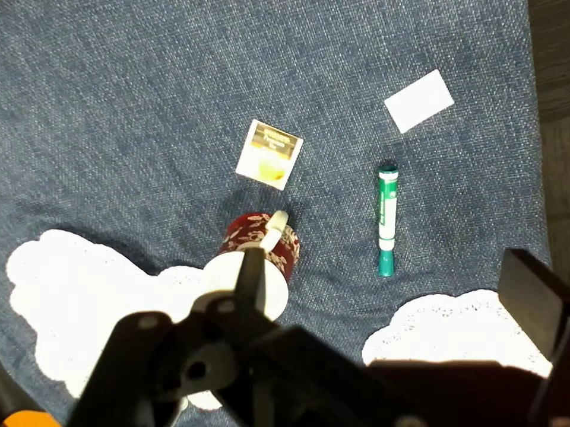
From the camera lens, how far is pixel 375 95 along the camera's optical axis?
1.409ft

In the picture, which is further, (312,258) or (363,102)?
(312,258)

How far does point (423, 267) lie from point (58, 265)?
462 millimetres

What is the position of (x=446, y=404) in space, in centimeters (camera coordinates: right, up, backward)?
(3.1, -3.7, -8.3)

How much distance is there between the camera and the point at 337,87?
1.413ft

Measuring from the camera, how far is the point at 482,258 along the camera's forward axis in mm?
492

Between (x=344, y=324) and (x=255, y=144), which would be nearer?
(x=255, y=144)

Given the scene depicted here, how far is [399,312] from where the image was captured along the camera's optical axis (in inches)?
20.99

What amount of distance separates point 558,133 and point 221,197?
104.8 centimetres

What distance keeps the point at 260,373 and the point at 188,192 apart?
42.6cm

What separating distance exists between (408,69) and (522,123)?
0.415 ft

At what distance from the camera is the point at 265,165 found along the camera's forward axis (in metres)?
0.475

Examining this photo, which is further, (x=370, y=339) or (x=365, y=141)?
(x=370, y=339)

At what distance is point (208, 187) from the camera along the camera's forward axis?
49.7cm

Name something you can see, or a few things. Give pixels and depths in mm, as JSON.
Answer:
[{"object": "mug", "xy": [290, 252], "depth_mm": 481}, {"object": "marker", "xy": [386, 214], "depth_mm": 469}]

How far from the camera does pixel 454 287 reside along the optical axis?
51.4cm

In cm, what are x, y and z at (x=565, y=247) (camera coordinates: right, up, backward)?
(84.2, -10.1, -127.9)

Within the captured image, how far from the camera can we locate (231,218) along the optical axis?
20.08 inches
